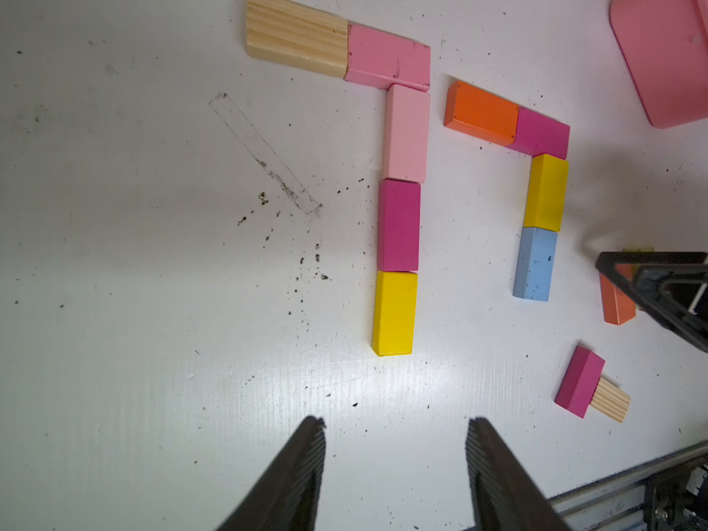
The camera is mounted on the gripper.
(1) How far to go forward till I'm level with the magenta block at pixel (400, 194) in inches?
Solution: 5.8 inches
(2) Horizontal and vertical move so the jaws point at the magenta block at pixel (400, 194) in inches?
Solution: right: 0.1 inches, up: 1.3 inches
(3) distance from fingertips to the blue block at pixel (538, 240) in inches?
Solution: 8.6 inches
(4) What lateral offset do the fingertips have to make up to be aligned with the orange block at pixel (482, 115) in inches?
Solution: right: 2.7 inches
